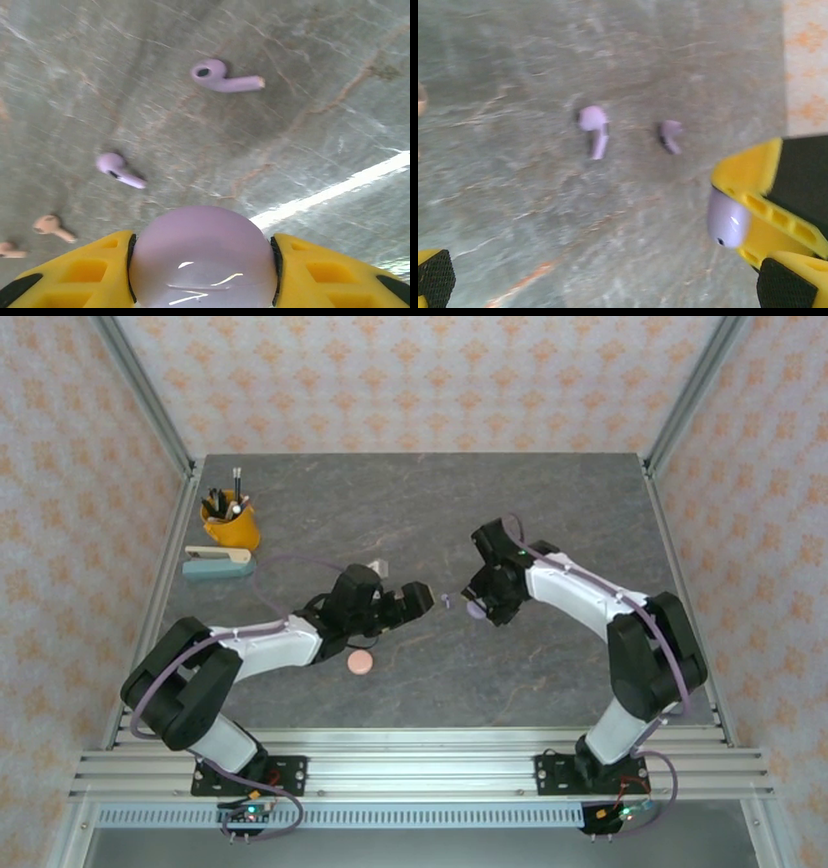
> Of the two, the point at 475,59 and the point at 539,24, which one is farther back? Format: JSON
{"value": "point at 539,24"}
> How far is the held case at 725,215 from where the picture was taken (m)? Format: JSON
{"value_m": 0.177}
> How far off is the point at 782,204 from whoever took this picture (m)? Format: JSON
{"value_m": 0.146}
